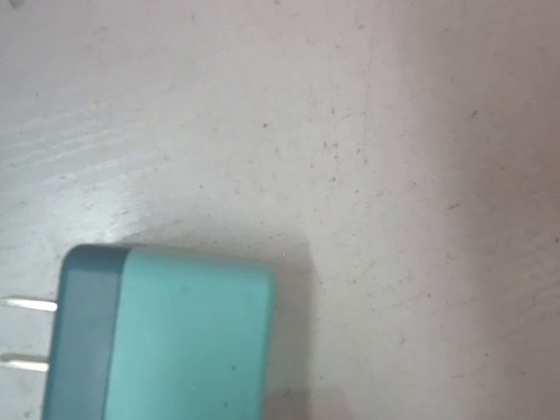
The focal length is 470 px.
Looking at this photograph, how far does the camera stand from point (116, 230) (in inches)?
5.01

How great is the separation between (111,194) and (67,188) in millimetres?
11

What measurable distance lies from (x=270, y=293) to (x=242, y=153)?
1.57 inches

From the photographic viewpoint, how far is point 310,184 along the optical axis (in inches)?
4.94

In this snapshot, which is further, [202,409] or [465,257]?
[465,257]

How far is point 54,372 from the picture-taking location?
10.1cm

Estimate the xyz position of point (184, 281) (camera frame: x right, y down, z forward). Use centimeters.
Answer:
(-1.9, 1.4, 10.1)

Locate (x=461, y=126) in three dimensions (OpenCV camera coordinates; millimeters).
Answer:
(50, -22, 124)

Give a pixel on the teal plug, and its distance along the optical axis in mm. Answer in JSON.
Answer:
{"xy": [180, 353], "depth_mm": 100}

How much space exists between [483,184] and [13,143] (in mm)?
124

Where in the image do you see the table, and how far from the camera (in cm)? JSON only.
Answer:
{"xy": [549, 83], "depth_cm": 12.4}

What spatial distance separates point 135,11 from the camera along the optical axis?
13.0cm

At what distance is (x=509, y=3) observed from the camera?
4.95 inches

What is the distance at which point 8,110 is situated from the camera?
13.0 cm

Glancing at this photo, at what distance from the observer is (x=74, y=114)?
0.129 meters

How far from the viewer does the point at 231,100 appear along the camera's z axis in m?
0.128

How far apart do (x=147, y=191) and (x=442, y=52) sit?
0.087 meters

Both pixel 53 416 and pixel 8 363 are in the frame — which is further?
pixel 8 363
